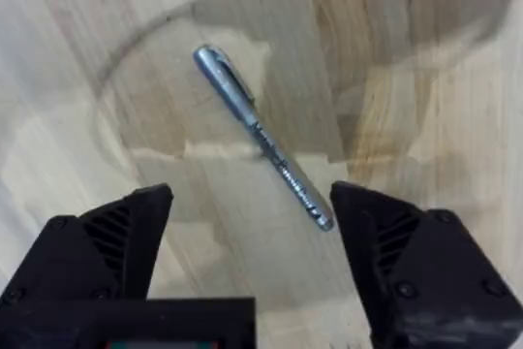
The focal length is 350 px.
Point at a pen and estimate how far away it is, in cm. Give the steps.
Location: (261, 136)
Endpoints: (201, 46), (334, 224)
Apparent size = sqrt((334 - 201)**2 + (224 - 46)**2) = 222 px
Physical size ~ 14.0 cm
Distance from the camera = focal length * physical size / apparent size = 350 * 14.0 / 222 = 22.1 cm
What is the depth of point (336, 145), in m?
0.218
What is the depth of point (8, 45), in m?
0.202
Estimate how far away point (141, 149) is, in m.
0.228
